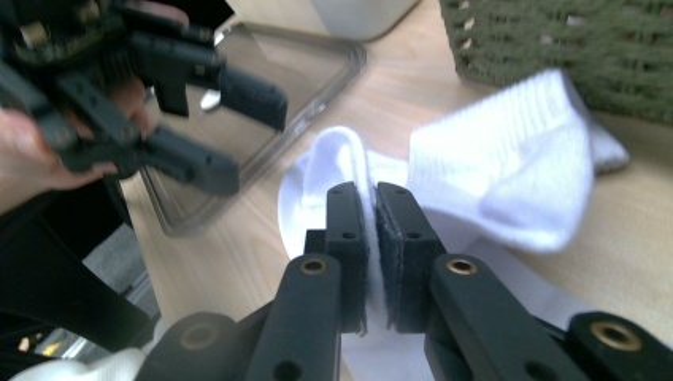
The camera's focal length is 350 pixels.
Should the white sock go down or up in the frame in order to reach the green wicker basket at <572, 37>?
A) up
B) down
Answer: A
Which horizontal direction should the green wicker basket at <572, 37> be moved so that it is in the centre of the image, not off to one side?
A) right
B) left
Answer: B
Check this for me: is the white sock wider than 44mm?
A) Yes
B) No
Answer: A
Which direction must the white sock be moved, horizontally, to be centred in the photograph?
A) left
B) right
Answer: A
